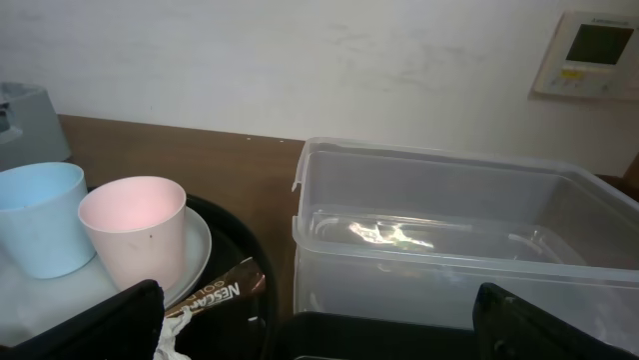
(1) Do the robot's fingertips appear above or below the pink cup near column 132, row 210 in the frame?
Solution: below
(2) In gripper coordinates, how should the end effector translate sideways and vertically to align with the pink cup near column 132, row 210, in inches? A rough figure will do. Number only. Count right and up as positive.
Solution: [-6, -3]
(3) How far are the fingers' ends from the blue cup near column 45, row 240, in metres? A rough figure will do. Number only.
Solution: 0.28
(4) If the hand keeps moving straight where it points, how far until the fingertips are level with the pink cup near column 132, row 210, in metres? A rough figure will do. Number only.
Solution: 0.17
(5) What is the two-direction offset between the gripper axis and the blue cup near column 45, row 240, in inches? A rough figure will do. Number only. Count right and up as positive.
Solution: [-9, -3]
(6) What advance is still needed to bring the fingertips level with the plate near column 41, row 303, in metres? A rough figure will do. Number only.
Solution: 0.13
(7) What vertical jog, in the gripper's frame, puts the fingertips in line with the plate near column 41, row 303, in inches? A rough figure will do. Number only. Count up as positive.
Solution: -5
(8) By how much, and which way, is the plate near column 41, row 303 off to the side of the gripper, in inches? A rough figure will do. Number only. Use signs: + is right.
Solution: -9
